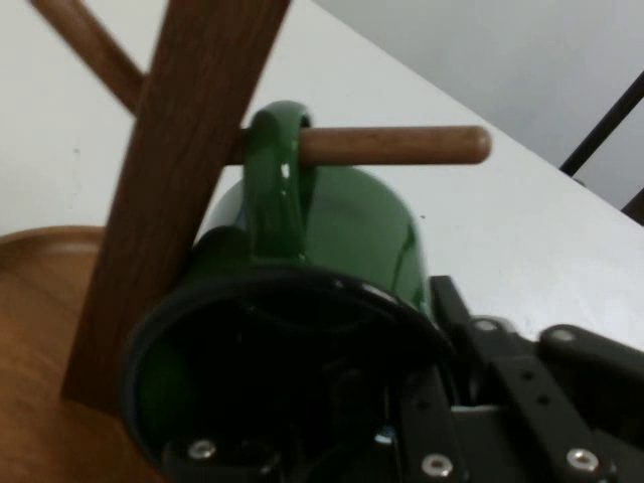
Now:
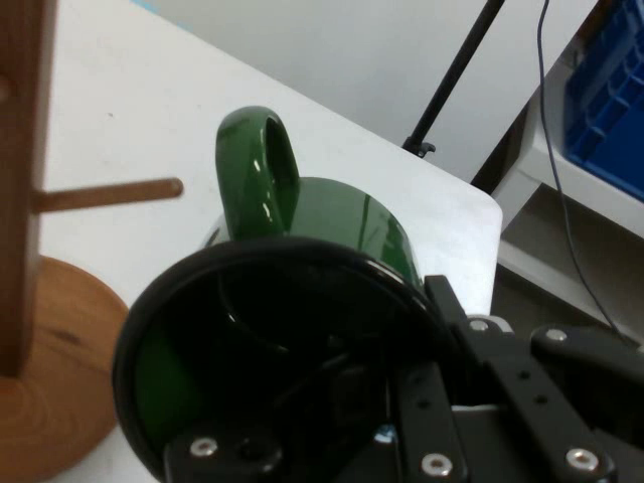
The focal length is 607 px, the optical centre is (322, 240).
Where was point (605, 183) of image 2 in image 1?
out of view
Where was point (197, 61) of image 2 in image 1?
[343, 47]
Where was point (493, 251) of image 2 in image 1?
out of view
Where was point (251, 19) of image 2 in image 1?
[379, 23]
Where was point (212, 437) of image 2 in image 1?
on the gripper
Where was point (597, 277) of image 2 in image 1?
out of view
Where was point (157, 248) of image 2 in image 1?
hidden
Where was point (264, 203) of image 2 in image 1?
moved
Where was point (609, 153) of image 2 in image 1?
out of view
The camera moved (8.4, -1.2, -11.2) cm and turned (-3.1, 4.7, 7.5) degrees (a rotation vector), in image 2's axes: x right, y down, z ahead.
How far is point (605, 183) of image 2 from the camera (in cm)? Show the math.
Match in image 1: out of view, so can't triangulate
Depth ≈ 110.4 cm
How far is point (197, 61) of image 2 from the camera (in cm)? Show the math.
Match in image 1: (343, 47)
Lens distortion: small
With the camera's turn undone = (343, 47) rotated by (3.1, -4.7, -7.5) degrees = (265, 12)
Shift in x = 265 - 197 = 68 px
Pixels from centre = 265 - 322 = -57 px
Depth = (focal length × move right - pixels from centre × move ahead) / shift = (607 × 8.4 - (-57) × (-11.2)) / 68 = (5098.8 - 638.4) / 68 = 4460.4 / 68 = 65.6 cm
